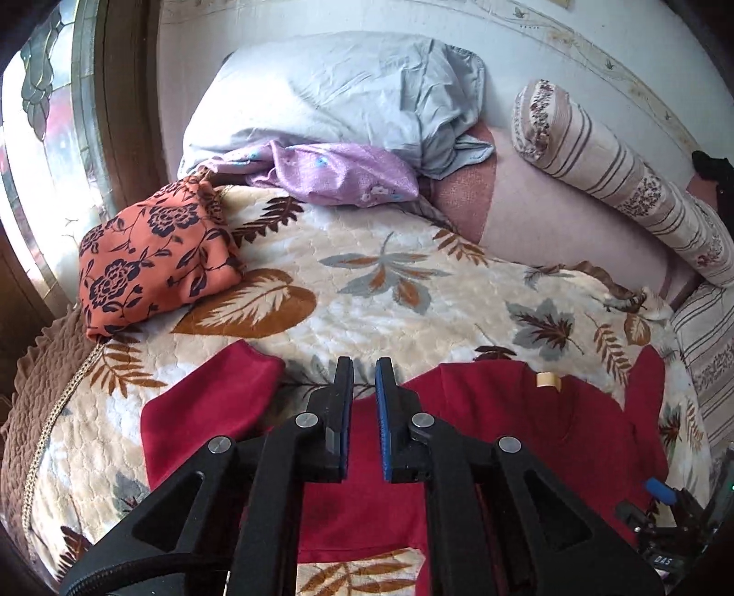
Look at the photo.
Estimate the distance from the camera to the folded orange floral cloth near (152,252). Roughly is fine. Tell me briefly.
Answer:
Estimated at 11 in.
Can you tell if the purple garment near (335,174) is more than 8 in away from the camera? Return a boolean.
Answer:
True
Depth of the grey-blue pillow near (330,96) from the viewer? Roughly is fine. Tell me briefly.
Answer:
Somewhere near 17 in.
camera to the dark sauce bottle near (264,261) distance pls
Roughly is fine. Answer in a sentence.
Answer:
I can't spot any dark sauce bottle.
